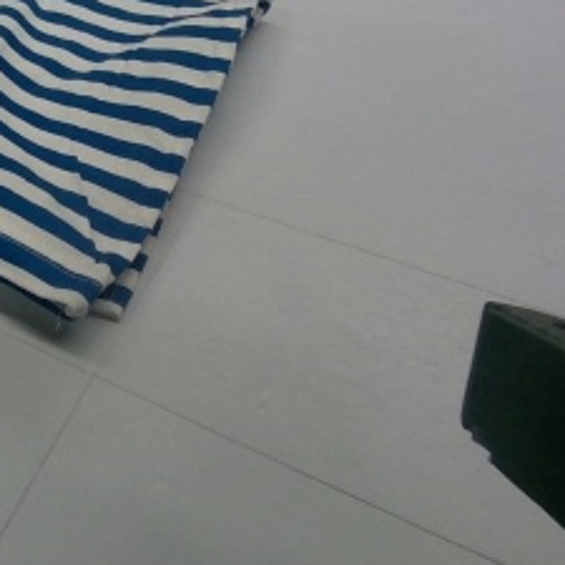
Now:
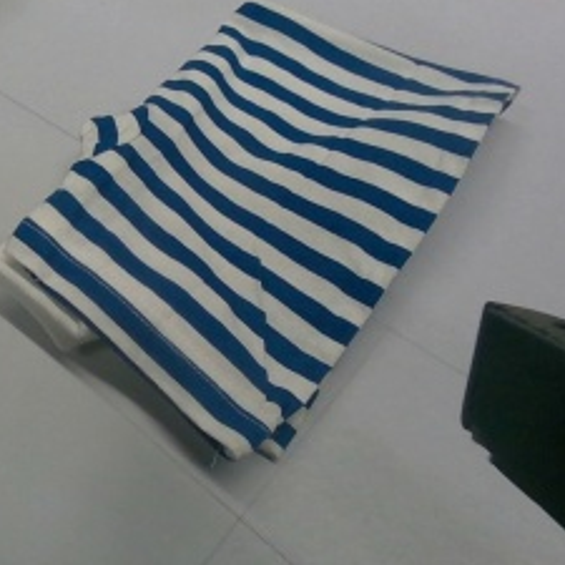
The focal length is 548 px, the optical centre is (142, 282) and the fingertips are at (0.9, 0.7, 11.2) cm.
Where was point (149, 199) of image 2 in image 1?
out of view
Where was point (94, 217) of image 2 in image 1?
out of view
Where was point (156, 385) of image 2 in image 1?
out of view
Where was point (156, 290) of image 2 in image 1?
out of view
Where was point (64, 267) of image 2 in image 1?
out of view
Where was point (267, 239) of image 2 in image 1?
[81, 140]
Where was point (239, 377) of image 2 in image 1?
[69, 249]
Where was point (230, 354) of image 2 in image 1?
[58, 233]
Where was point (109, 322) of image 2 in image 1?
out of view
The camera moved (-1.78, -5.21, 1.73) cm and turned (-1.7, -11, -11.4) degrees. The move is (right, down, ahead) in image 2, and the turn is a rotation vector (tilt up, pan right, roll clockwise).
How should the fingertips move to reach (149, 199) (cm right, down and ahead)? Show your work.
Match in image 1: out of view, so can't triangulate
Estimated depth ≈ 22.8 cm
Right of the camera = (x - centre x) × depth / focal length = (149 - 142) × 22.8 / 548 = 0.3 cm
Down from the camera = (y - centre y) × depth / focal length = (199 - 282) × 22.8 / 548 = -3.5 cm
Offset = (right, down, depth) - fingertips = (0.3, -3.5, 22.8) - (0.9, 0.7, 11.2) = (-0.6, -4.2, 11.6) cm
If I closed now, would that point be between the fingertips? no
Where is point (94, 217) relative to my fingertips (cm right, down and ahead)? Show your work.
Match in image 1: out of view, so can't triangulate
Estimated depth ≈ 21.8 cm
Right of the camera = (x - centre x) × depth / focal length = (94 - 142) × 21.8 / 548 = -1.9 cm
Down from the camera = (y - centre y) × depth / focal length = (217 - 282) × 21.8 / 548 = -2.6 cm
Offset = (right, down, depth) - fingertips = (-1.9, -2.6, 21.8) - (0.9, 0.7, 11.2) = (-2.8, -3.3, 10.6) cm
If I closed now, would that point be between the fingertips? no
